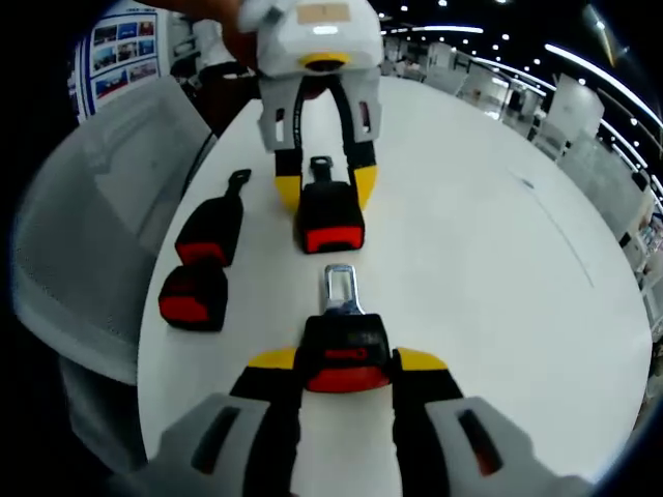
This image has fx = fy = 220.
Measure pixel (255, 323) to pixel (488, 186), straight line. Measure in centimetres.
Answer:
35.9 centimetres.
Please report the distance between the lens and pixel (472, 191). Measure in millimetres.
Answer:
261 millimetres.
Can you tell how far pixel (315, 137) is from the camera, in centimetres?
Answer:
33.7 centimetres.
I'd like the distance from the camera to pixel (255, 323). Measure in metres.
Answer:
0.143 metres.
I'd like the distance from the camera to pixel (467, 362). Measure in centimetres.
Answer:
12.6 centimetres.
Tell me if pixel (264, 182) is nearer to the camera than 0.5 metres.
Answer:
Yep.
